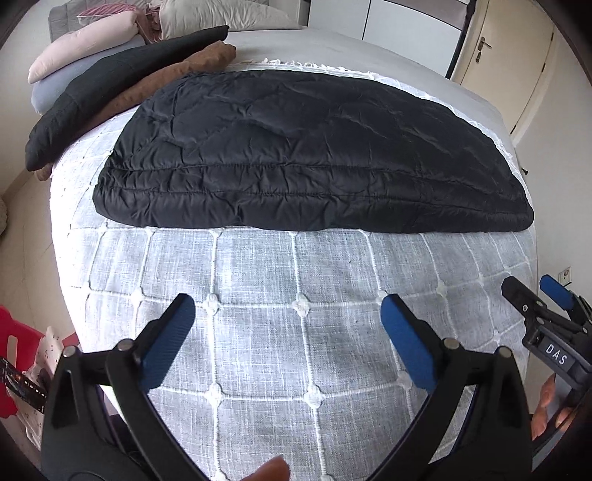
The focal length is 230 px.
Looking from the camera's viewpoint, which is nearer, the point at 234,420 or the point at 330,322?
the point at 234,420

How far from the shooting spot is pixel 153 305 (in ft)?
0.497

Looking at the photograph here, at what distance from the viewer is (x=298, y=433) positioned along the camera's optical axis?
110 mm

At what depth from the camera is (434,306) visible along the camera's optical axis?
0.166 metres

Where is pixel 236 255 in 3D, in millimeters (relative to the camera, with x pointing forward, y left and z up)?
(180, 44, -12)

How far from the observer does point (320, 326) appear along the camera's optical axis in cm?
15.4

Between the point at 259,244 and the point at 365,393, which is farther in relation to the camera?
the point at 259,244

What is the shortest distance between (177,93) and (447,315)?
1.237 feet

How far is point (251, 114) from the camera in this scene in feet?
0.632

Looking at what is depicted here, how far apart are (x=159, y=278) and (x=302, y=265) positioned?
0.393ft

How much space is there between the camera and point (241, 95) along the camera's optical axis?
0.678 feet

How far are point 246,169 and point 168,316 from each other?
11.9cm

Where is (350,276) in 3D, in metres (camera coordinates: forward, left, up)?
(0.177, -0.048, -0.029)

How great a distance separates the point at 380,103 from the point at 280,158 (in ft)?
0.594

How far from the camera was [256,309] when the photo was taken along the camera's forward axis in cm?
15.8

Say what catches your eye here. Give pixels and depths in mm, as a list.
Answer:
- white checked bedspread (296, 333): 151 mm
- large black quilted garment (307, 148): 171 mm

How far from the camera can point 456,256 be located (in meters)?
0.195
